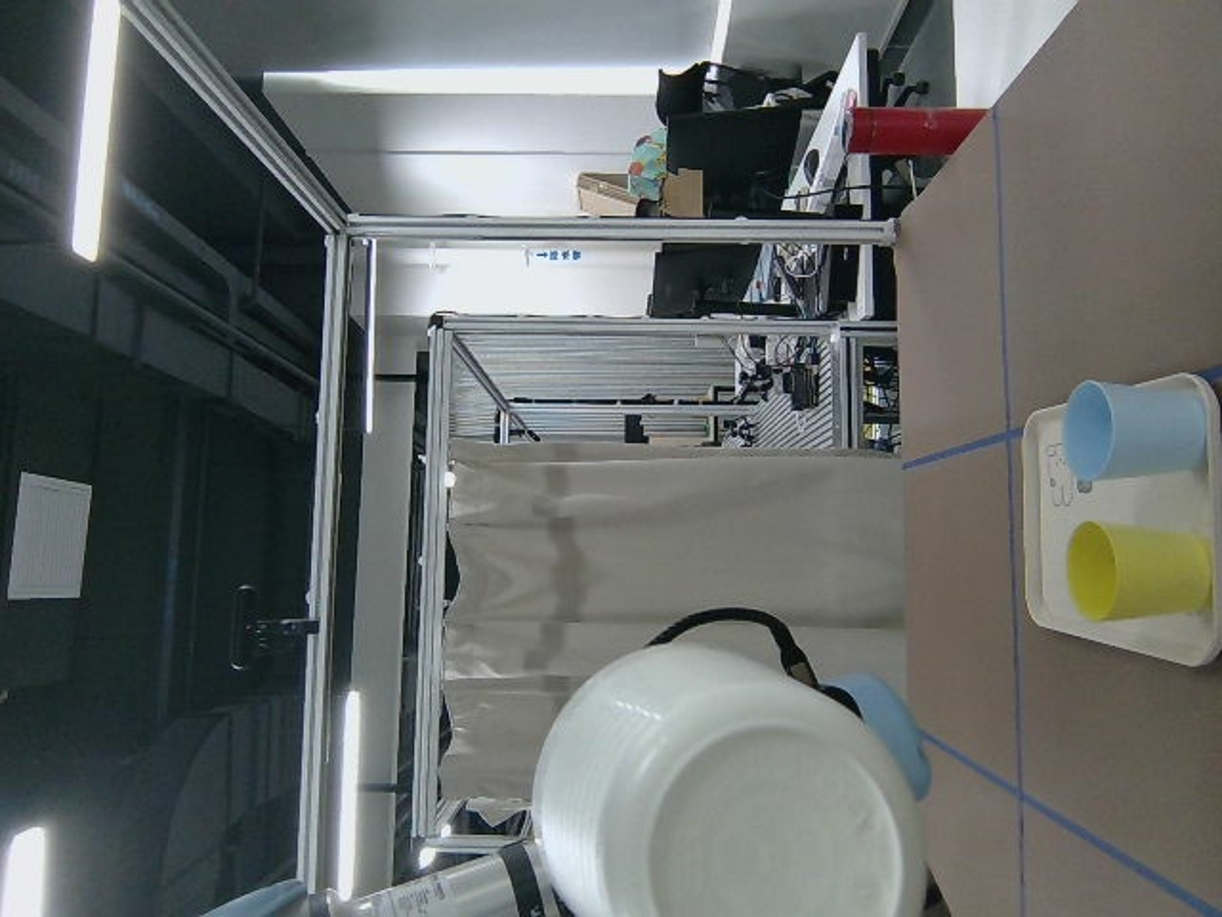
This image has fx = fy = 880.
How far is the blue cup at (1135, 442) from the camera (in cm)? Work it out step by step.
Actual size ≈ 6.5 cm
Endpoints: (1135, 388), (1135, 476)
Apparent size = 476 - 388 = 88 px
Distance from the camera = focal length · actual size / apparent size = 880 · 6.5 / 88 = 65.0 cm
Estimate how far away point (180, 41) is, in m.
0.885
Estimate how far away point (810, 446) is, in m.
2.240
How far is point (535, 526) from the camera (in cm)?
198.5
